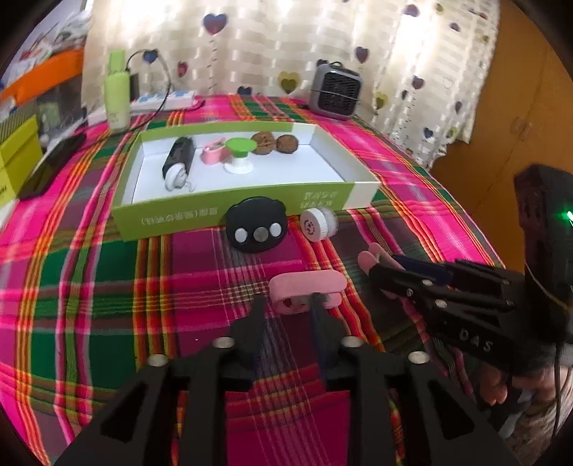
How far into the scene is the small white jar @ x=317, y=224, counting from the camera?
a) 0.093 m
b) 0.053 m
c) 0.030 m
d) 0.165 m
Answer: d
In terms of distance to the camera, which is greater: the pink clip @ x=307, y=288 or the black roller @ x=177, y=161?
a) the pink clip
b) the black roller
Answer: b
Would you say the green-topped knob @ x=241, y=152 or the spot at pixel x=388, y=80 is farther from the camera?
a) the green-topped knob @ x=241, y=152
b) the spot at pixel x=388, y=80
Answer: b
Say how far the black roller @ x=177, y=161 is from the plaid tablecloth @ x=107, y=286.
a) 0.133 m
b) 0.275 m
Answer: a
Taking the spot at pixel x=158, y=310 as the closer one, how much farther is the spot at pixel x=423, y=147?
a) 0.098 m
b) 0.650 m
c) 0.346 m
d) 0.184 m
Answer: b
